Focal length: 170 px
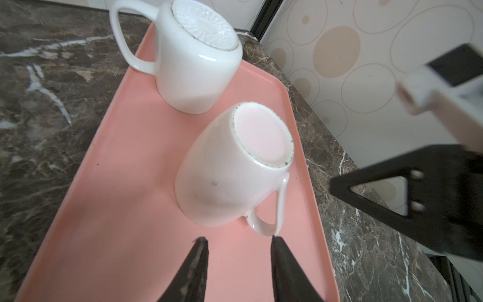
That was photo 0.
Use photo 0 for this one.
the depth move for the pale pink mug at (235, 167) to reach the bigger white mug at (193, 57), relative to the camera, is farther
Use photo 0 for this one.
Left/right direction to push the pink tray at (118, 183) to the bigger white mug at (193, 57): right.
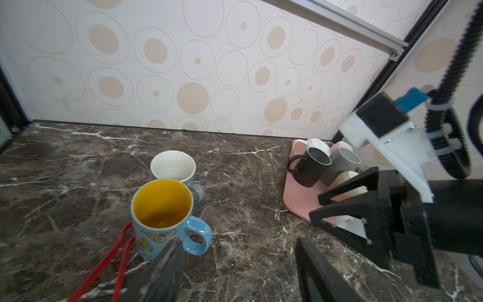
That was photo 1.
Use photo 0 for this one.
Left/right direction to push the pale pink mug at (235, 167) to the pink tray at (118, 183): left.
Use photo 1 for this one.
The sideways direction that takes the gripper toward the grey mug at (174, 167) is left.
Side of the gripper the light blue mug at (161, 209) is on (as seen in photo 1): left
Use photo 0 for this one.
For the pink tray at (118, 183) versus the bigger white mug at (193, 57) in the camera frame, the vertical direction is down.
